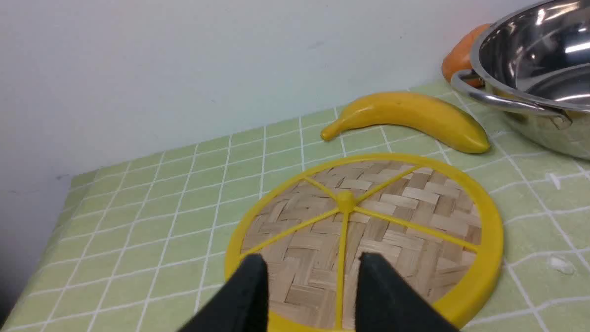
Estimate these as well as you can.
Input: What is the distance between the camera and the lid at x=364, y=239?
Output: Close to 32.2 cm.
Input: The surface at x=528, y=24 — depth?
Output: 49.0 cm from the camera.
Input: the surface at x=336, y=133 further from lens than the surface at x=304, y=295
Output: Yes.
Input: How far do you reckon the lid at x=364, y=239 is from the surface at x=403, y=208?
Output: Roughly 4.4 cm in a straight line.
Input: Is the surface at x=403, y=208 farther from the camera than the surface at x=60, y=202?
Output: No.
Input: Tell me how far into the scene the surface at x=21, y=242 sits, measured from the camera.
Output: Approximately 64.2 cm.
